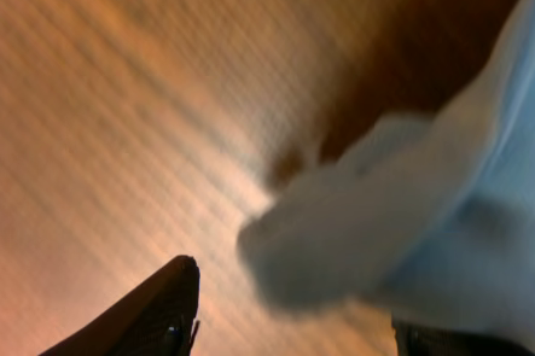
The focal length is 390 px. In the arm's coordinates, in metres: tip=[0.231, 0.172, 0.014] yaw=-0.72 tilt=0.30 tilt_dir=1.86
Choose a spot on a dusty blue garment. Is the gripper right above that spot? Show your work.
Dusty blue garment: pixel (492, 219)
Where the gripper would land: (311, 239)
Gap right in the picture ≈ 0.047 m
Gap up in the picture ≈ 0.012 m
Picture right, in the arm's axes = (cos(yaw), sin(yaw)) = (cos(-0.72), sin(-0.72)) = (0.752, -0.659)
Picture up, in the arm's axes = (-sin(yaw), cos(yaw)) = (0.659, 0.752)
Move = gap right · picture right + gap up · picture up = 0.047 · (0.752, -0.659) + 0.012 · (0.659, 0.752) = (0.043, -0.022) m
Goal = tip + move = (0.231, 0.172) + (0.043, -0.022) = (0.274, 0.150) m
Distance to move = √(0.043² + (-0.022)²) = 0.048 m
Lined up (within 0.02 m)? 0.048 ≥ 0.02, so no
